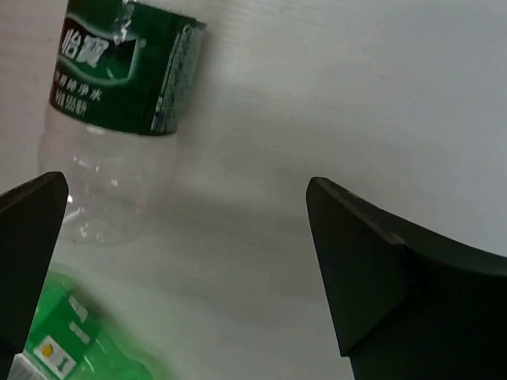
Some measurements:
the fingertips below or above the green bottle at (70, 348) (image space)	above
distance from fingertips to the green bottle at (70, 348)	158 millimetres
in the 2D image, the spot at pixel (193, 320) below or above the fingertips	below
